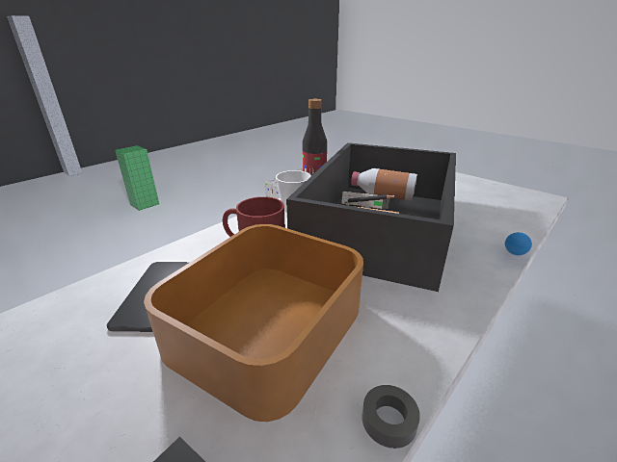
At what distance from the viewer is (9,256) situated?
1932 mm

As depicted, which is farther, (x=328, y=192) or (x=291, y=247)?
(x=328, y=192)

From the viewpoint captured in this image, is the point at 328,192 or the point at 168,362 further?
the point at 328,192

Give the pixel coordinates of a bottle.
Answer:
[386,183]

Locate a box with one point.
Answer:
(365,203)

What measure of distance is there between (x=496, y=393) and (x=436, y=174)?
85.1cm

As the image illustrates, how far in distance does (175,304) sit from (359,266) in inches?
9.75

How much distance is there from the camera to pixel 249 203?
0.632 metres

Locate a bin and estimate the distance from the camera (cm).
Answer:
(257, 317), 49.3 cm

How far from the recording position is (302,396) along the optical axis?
38.3 centimetres

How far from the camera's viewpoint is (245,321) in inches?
19.07

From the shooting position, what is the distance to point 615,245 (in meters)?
2.016

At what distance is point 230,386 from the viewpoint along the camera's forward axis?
1.158 ft

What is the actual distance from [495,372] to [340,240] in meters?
1.059

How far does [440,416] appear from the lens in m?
1.109

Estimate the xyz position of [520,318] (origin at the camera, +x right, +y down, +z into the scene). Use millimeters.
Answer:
(922, 380, 1497)

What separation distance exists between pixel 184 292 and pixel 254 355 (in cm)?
12.7

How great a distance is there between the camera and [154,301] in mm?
414

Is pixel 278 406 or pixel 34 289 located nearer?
pixel 278 406

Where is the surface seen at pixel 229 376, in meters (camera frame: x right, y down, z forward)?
(-0.079, 0.147, 0.345)
